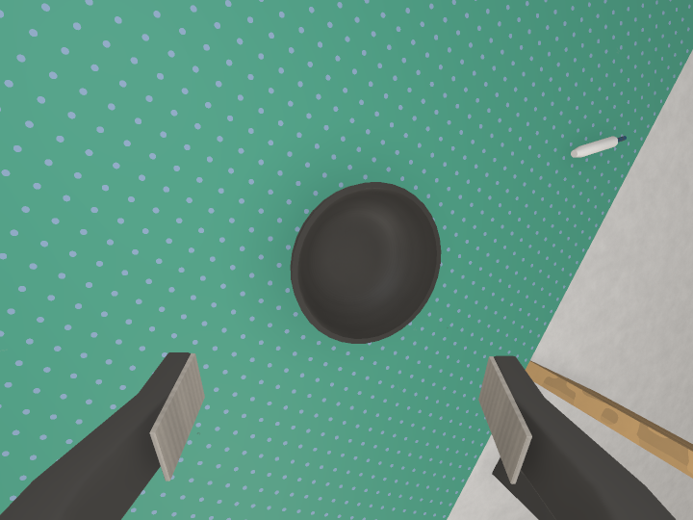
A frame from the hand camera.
Q1. teleop check: sideways distance from claw to the spot at pixel <79, 188>? [cm] No need to be exact.
A1. Left 12 cm.

Q2. Which way is the spot at pixel <393, 215> from the gripper, left or right?
A2. Right.

Q3. For alignment with the plug near <597, 146>, would you move the gripper left or right?
A3. Right.

Q4. Moving forward 5 cm along where it's aimed, does the hand stay short of the bowl near <366, 262>? Yes or no?
A4. Yes.

Q5. The bowl near <366, 262> is to the right of the end effector, true? Yes or no?
A5. Yes.

Q6. Move the jaws to point at the spot at pixel <192, 25>: how far each way? [cm] No need to be exact.
A6. Left 7 cm, up 11 cm.

Q7. What is the forward (approach-axis) distance from the jaw tips to the plug near <597, 146>? [cm] No need to be exact.
A7. 19 cm.

